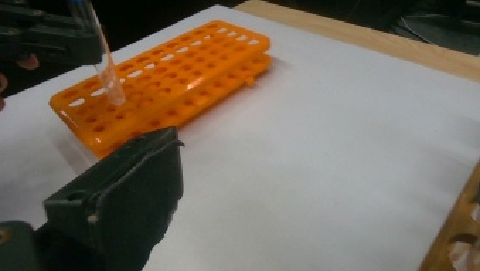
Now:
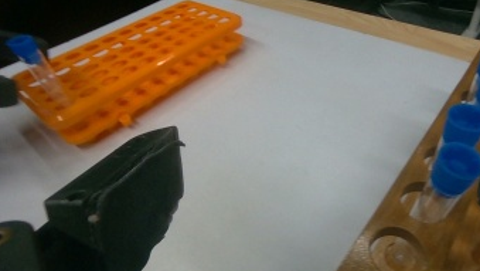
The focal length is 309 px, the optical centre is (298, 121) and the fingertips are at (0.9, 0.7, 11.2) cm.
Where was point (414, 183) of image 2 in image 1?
[461, 235]
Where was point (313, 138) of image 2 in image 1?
[343, 166]
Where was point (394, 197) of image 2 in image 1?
[440, 249]
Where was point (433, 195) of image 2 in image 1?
out of view
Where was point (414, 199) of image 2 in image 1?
[462, 251]
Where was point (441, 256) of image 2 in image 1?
out of view
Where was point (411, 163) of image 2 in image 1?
[456, 211]
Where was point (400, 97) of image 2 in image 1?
[430, 125]
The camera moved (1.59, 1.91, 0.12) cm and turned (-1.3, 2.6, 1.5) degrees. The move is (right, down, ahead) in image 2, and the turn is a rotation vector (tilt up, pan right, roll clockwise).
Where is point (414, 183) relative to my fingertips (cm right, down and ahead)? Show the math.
Match in image 1: (461, 235)
Lens distortion: small
With the camera's turn undone = (461, 235) rotated by (1.3, -2.6, -1.5) degrees = (445, 221)
Disparity in y = 221 - 183 = 38 px
Pixels from centre = 221 - 121 = 100 px
Depth = (focal length × move down - pixels from centre × move ahead) / disparity = (309 × 1.91 - 100 × 0.12) / 38 = (590.19 - 12) / 38 = 578.19 / 38 = 15.2 cm
Right of the camera = (x - centre x) × depth / focal length = (414 - 298) × 15.2 / 309 = 5.7 cm
Down from the camera = (y - centre y) × depth / focal length = (183 - 121) × 15.2 / 309 = 3.0 cm
Offset = (right, down, depth) - fingertips = (5.7, 3.0, 15.2) - (0.9, 0.7, 11.2) = (4.8, 2.3, 4.0) cm
If I closed now, would that point be between the fingertips? no
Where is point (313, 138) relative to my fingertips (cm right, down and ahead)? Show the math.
Match in image 1: (343, 166)
Lens distortion: small
With the camera's turn undone = (343, 166) rotated by (1.3, -2.6, -1.5) degrees = (330, 158)
Disparity in y = 158 - 138 = 20 px
Pixels from centre = 158 - 121 = 37 px
Depth = (focal length × move down - pixels from centre × move ahead) / disparity = (309 × 1.91 - 37 × 0.12) / 20 = (590.19 - 4.44) / 20 = 585.75 / 20 = 29.3 cm
Right of the camera = (x - centre x) × depth / focal length = (313 - 298) × 29.3 / 309 = 1.4 cm
Down from the camera = (y - centre y) × depth / focal length = (138 - 121) × 29.3 / 309 = 1.6 cm
Offset = (right, down, depth) - fingertips = (1.4, 1.6, 29.3) - (0.9, 0.7, 11.2) = (0.5, 0.9, 18.1) cm
If I closed now, would that point be between the fingertips? no
